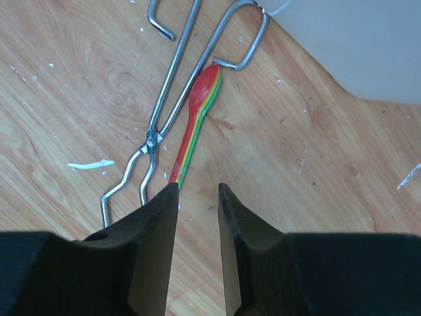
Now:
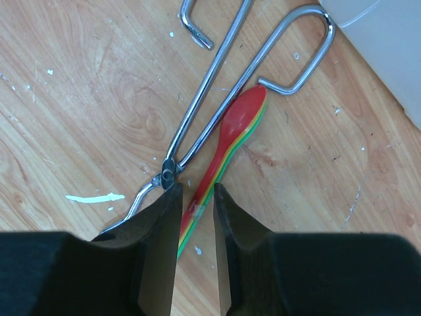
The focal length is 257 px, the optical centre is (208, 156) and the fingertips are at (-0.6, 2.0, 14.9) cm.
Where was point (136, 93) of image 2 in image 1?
[118, 77]
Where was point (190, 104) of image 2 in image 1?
[163, 83]
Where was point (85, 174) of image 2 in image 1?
[82, 145]
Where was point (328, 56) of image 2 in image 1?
[266, 38]
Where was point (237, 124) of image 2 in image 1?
[201, 97]
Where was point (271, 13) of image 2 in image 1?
[216, 7]
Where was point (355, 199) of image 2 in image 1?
[304, 154]
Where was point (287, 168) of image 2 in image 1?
[243, 131]
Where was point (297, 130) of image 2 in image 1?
[248, 98]
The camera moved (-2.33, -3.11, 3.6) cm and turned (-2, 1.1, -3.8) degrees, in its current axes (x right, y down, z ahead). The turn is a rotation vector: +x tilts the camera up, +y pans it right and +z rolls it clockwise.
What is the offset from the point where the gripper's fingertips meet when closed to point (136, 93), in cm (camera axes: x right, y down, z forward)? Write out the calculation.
Same point in image 1: (118, 77)
Lens distortion: small
With the camera's turn undone = (118, 77) rotated by (2, -1.1, 3.8) degrees = (117, 60)
Shift in y = 60 - 93 = -33 px
Pixels from centre = 60 - 156 = -96 px
Depth = (focal length * move down - pixels from centre * move ahead) / shift = (257 * (-3.11) - (-96) * 3.6) / (-33) = (-799.27 - (-345.6)) / (-33) = -453.67 / (-33) = 13.7 cm
Right of the camera = (x - centre x) * depth / focal length = (136 - 208) * 13.7 / 257 = -3.8 cm
Down from the camera = (y - centre y) * depth / focal length = (93 - 156) * 13.7 / 257 = -3.4 cm
Offset = (right, down, depth) - fingertips = (-3.8, -3.4, 13.7) - (-0.6, 2.0, 14.9) = (-3.2, -5.4, -1.2) cm
Would closing now pinch that exact spot? no
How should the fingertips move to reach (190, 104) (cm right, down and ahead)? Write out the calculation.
Same point in image 1: (163, 83)
Lens distortion: small
With the camera's turn undone = (163, 83) rotated by (2, -1.1, 3.8) degrees = (163, 70)
Shift in y = 70 - 104 = -34 px
Pixels from centre = 70 - 156 = -86 px
Depth = (focal length * move down - pixels from centre * move ahead) / shift = (257 * (-3.11) - (-86) * 3.6) / (-34) = (-799.27 - (-309.6)) / (-34) = -489.67 / (-34) = 14.4 cm
Right of the camera = (x - centre x) * depth / focal length = (190 - 208) * 14.4 / 257 = -1.0 cm
Down from the camera = (y - centre y) * depth / focal length = (104 - 156) * 14.4 / 257 = -2.9 cm
Offset = (right, down, depth) - fingertips = (-1.0, -2.9, 14.4) - (-0.6, 2.0, 14.9) = (-0.4, -4.9, -0.5) cm
Would closing now pinch that exact spot? no
